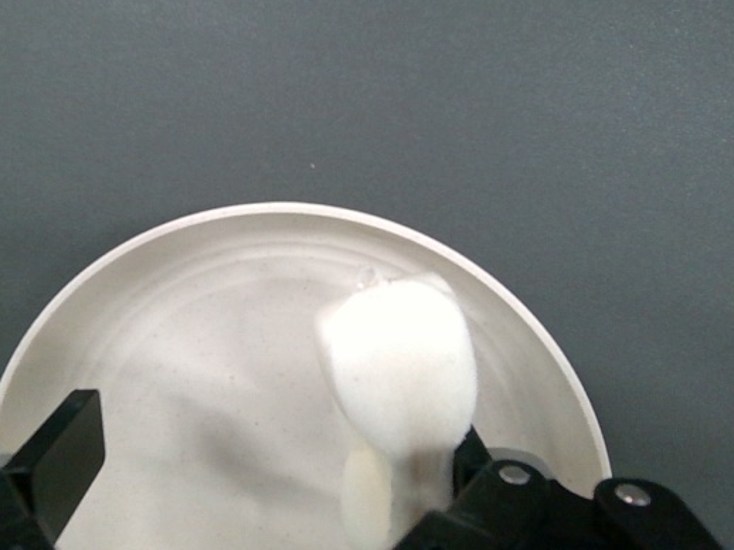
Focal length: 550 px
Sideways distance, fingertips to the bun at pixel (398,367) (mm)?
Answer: Right: 36 millimetres
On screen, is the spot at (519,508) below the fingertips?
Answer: Yes
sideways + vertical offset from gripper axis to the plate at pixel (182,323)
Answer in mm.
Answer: Left: 30 millimetres, then up: 22 millimetres
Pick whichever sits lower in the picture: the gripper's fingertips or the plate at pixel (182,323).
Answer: The gripper's fingertips
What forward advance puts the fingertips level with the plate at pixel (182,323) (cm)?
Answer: About 2.8 centimetres
